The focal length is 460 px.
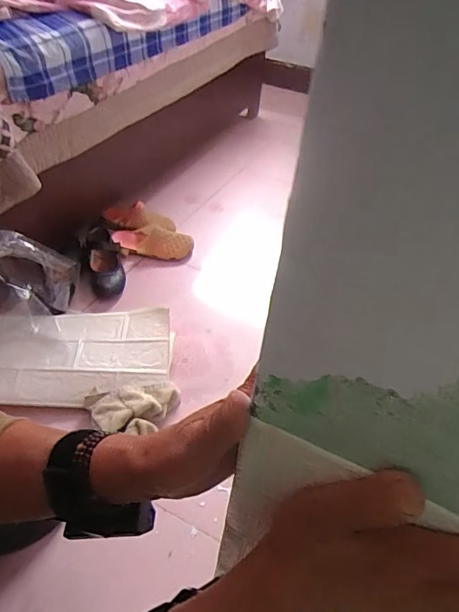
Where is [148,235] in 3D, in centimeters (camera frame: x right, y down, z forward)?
(-22.6, -19.8, 128.4)

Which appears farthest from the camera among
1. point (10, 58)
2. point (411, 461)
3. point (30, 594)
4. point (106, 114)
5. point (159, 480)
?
point (106, 114)

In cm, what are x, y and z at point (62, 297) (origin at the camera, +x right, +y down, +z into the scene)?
(-39.7, -2.1, 108.9)

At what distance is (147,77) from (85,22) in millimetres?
235

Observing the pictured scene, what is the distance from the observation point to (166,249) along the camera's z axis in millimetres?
1276

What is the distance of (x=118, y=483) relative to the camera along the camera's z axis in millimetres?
312

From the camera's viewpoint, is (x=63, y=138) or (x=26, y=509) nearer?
(x=26, y=509)

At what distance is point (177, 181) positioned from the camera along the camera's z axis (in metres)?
1.59

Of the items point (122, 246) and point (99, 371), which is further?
point (122, 246)

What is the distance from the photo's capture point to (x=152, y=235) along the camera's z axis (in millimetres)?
1284

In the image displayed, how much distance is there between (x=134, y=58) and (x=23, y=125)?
1.199ft

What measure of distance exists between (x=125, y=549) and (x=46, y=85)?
884 mm

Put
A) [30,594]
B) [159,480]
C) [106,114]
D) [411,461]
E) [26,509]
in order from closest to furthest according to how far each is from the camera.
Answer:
[411,461]
[159,480]
[26,509]
[30,594]
[106,114]

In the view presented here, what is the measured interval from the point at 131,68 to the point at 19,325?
2.203 feet

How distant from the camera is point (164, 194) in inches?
59.36

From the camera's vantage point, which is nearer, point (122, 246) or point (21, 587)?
point (21, 587)

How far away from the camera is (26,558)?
71.9 cm

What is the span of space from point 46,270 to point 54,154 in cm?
26.3

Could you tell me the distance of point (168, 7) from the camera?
117.5 cm

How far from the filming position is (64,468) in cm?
32.0

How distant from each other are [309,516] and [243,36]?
1.67 meters

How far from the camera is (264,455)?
263 millimetres

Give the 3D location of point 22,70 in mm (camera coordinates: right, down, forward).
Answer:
(-394, -447, 868)
